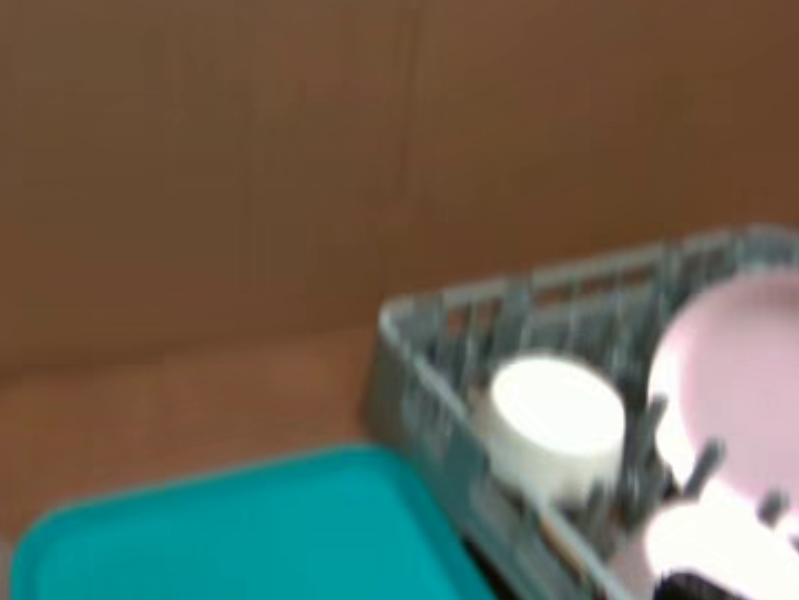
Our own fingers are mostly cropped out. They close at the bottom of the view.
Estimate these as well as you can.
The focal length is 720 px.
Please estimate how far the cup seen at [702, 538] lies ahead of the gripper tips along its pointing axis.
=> 26.4 cm
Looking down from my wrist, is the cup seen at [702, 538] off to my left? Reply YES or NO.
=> NO
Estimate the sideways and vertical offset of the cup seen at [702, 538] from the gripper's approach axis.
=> 23.7 cm right, 22.4 cm down
